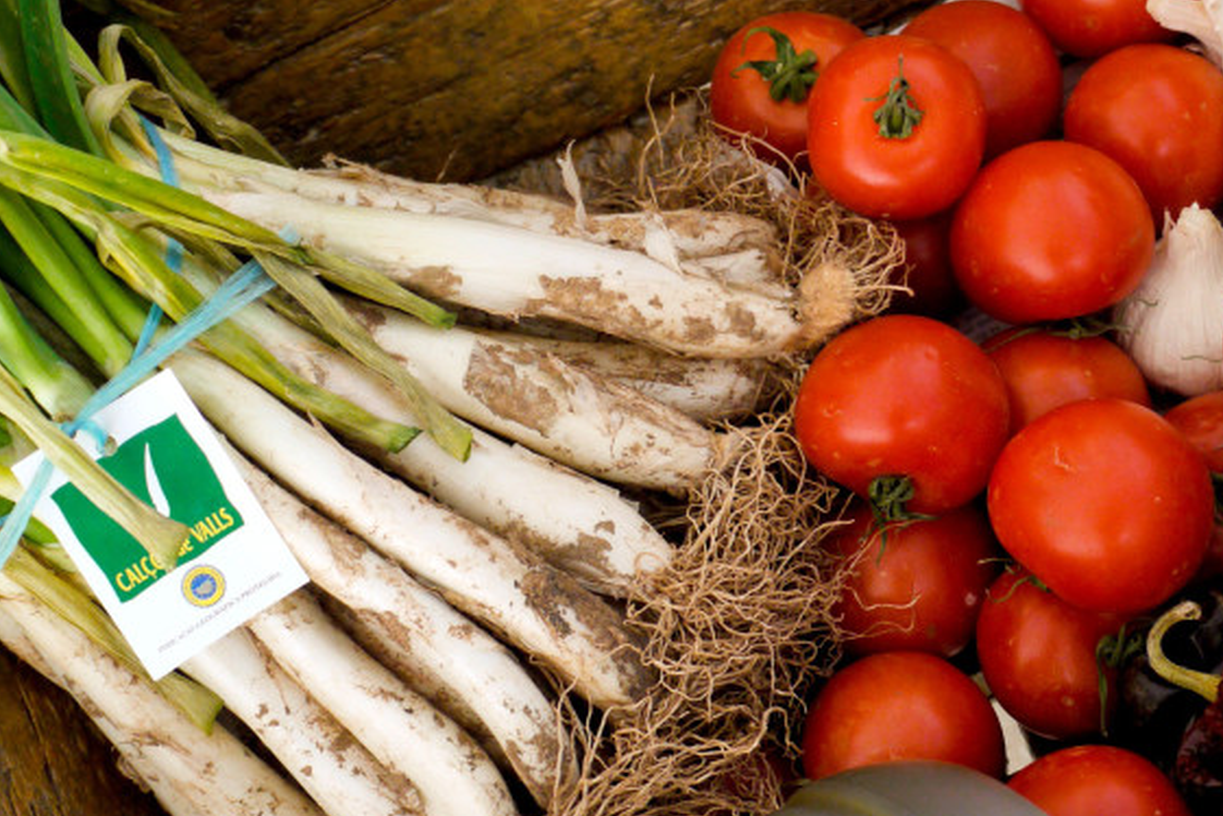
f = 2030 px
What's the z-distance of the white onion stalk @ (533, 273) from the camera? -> 59.3 cm.
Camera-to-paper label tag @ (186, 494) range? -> 56.8 cm.
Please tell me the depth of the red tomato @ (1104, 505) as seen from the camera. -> 56.0 cm.
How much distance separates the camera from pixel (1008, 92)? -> 66.4 cm.
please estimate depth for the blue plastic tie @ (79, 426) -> 56.2 cm.
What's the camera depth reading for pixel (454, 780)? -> 58.3 cm.
